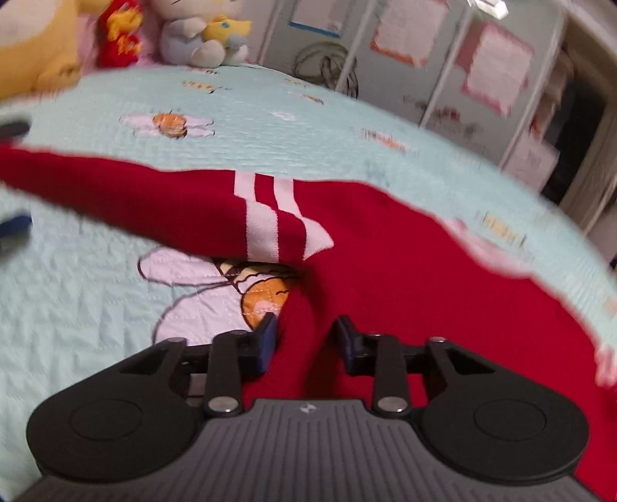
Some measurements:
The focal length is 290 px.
Which one is closer to the lens, the surface at (433, 110) or the surface at (213, 252), in this image?
the surface at (213, 252)
Any idea how far the surface at (311, 82) is from the surface at (516, 143) (m)? Round it.
approximately 1.7 m
Which one is more in the foreground, the surface at (307, 73) or the surface at (401, 196)?
the surface at (401, 196)
What's the camera's distance to the surface at (516, 143) (m)? Round it.
approximately 1.6 m
If I'm looking through this camera, how far away is the surface at (369, 60) (m)? Round it.
approximately 1.7 m
how far is it the surface at (213, 252) to the surface at (369, 60)
Report lengths in m. Round it.
approximately 2.2 m
Depth estimate for the surface at (311, 82), please. Report lengths in m. Round it.
approximately 2.0 m
